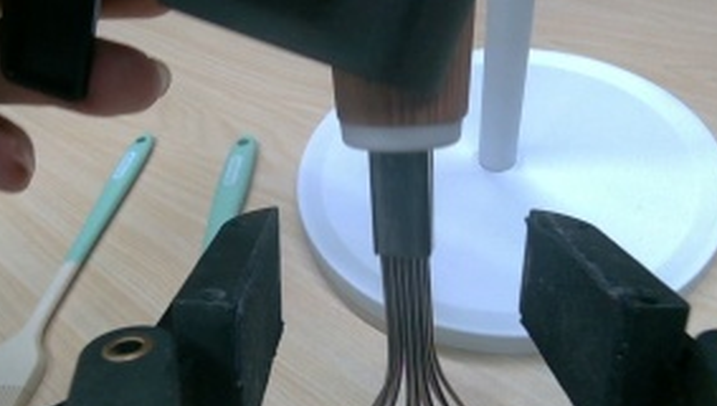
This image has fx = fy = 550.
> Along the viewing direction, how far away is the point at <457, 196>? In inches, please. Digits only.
10.6
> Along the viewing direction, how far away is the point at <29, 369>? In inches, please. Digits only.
9.4
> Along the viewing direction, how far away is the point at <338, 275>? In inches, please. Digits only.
9.7
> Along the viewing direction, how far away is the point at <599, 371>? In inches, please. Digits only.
3.0
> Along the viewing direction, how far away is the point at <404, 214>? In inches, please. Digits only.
3.5
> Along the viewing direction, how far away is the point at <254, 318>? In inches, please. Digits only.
3.1
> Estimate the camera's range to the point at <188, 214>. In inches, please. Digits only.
11.9
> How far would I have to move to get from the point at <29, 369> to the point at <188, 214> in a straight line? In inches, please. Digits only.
4.2
